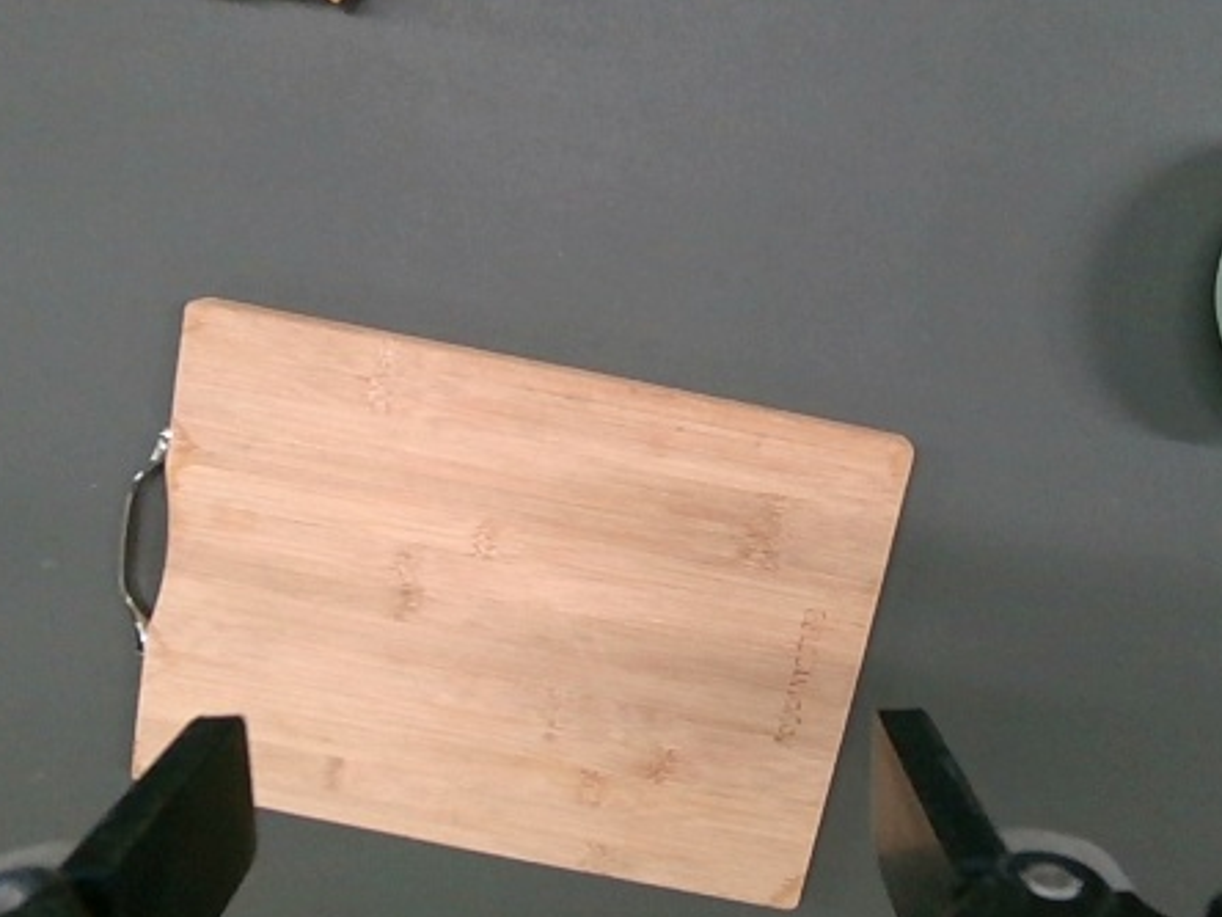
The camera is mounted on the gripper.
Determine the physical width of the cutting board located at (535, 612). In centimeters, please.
32.9 centimeters wide.
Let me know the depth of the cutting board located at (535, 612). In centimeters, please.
Roughly 50.0 centimeters.
